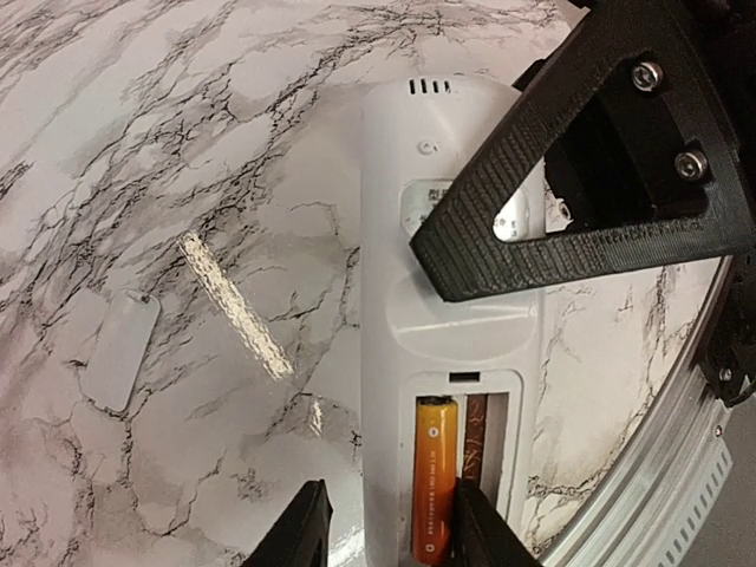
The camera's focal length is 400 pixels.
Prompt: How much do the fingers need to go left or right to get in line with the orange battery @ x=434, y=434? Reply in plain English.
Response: Probably 0.4 inches to the right.

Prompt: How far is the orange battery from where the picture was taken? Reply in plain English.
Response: About 3.3 inches from the camera.

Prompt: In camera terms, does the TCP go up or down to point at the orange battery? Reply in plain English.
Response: Move the hand up.

